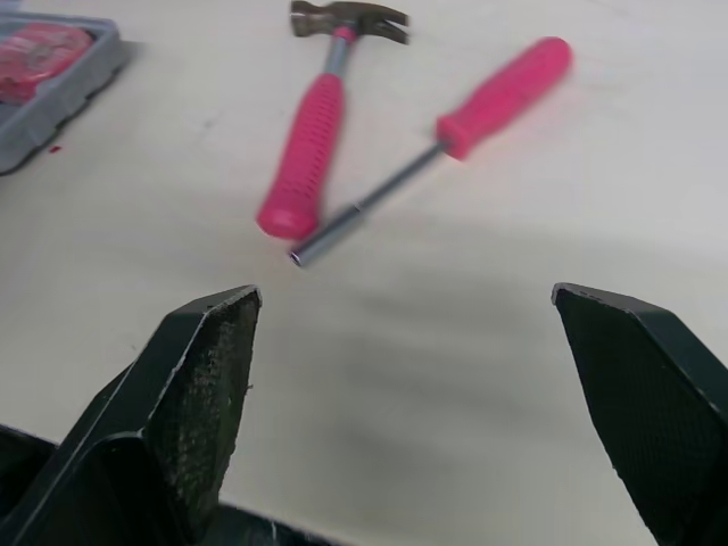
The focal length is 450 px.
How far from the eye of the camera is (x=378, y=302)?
162 millimetres

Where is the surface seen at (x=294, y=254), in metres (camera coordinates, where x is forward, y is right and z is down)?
(0.175, -0.028, -0.007)

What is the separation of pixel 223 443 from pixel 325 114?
0.585ft

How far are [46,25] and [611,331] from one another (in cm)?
35.0

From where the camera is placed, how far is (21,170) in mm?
226

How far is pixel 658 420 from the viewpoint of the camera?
6.7cm

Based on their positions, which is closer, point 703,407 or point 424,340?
point 703,407

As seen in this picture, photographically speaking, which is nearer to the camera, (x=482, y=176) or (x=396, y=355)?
(x=396, y=355)

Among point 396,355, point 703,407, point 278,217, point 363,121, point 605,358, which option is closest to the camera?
point 703,407

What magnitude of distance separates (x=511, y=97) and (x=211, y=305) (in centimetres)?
18.3

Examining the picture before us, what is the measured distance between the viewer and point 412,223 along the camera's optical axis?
0.184 meters

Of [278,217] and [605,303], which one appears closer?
[605,303]

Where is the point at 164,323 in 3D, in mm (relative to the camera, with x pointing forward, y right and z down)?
(70, -32, 8)

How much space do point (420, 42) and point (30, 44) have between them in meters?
0.233

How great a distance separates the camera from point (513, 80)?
210 mm

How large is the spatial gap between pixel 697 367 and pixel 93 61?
315mm

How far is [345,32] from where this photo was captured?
0.258 meters

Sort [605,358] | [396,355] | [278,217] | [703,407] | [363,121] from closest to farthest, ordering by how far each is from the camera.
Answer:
[703,407] → [605,358] → [396,355] → [278,217] → [363,121]

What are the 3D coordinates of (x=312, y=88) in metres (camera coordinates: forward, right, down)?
(0.229, -0.027, -0.095)

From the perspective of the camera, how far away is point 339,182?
0.664ft

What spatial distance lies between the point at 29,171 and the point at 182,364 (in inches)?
9.01

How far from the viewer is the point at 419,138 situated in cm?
21.4

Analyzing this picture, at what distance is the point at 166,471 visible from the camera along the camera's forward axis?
0.058m
